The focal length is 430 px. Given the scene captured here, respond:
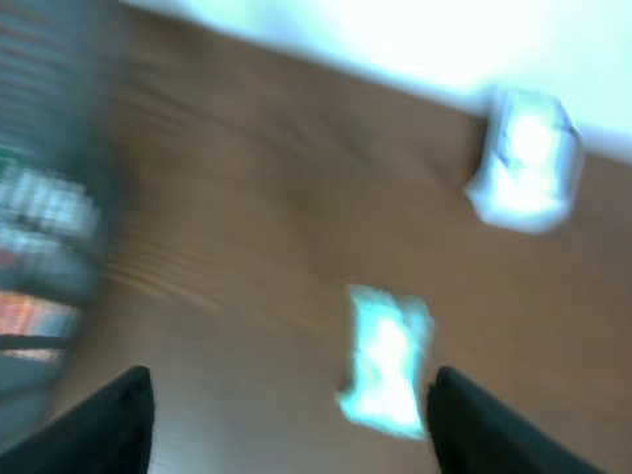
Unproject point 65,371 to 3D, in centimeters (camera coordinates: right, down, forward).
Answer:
(-25.6, 13.8, 41.8)

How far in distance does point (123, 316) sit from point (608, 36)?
587 millimetres

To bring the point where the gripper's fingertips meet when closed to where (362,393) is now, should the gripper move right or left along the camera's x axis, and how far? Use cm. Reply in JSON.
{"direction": "right", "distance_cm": 5.7}

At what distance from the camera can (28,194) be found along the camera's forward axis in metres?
0.42

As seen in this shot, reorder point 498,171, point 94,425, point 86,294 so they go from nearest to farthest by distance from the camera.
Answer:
1. point 94,425
2. point 86,294
3. point 498,171

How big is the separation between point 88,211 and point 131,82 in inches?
6.96

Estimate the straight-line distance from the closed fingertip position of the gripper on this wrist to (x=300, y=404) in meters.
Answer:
0.39

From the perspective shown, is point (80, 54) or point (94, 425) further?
point (80, 54)

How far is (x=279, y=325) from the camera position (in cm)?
46.9

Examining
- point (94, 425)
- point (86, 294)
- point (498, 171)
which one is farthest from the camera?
point (498, 171)

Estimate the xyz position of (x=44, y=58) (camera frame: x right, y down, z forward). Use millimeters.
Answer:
(-325, -213, 488)

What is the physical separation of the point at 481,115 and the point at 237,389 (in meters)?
0.47

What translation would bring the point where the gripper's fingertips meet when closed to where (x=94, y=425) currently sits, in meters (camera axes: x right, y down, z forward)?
(-0.028, -0.004, -0.031)

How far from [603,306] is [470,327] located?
7.06 inches

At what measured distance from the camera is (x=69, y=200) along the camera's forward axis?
43.9 cm

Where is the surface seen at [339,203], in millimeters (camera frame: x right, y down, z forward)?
(27, -40, 519)

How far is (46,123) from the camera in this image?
45.4 cm

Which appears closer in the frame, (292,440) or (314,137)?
(292,440)

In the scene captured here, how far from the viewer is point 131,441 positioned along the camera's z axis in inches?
3.11

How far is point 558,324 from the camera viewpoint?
20.78 inches

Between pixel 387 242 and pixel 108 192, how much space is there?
0.33 metres

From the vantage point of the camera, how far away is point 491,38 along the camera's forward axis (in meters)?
0.49

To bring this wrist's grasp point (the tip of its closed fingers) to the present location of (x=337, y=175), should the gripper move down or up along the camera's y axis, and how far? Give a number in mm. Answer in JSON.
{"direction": "up", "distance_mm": 109}

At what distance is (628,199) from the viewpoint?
1.945 feet

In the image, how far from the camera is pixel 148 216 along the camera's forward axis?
47.5 centimetres

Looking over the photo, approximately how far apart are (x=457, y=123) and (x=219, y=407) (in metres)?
0.46
